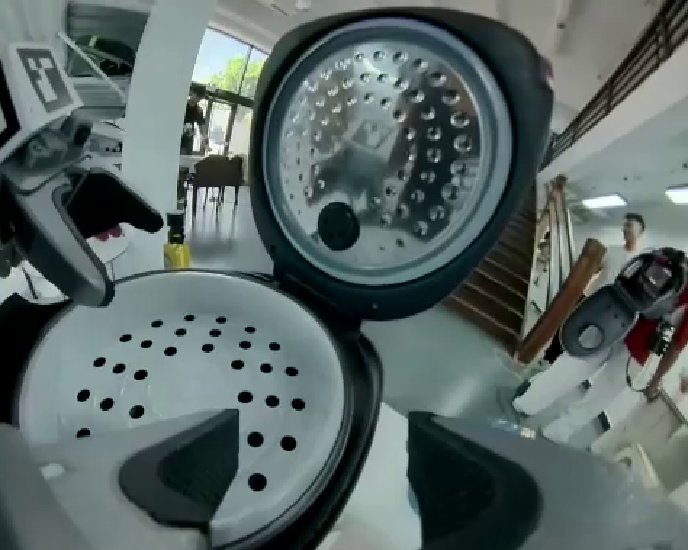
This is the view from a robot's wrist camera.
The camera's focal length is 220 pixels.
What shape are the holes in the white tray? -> The holes are round.
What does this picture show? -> A gripper is held over an open cooker-like appliance with a white tray full of holes, in a bright room with a staircase and people in the background.
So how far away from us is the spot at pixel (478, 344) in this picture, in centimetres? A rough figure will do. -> 177 cm
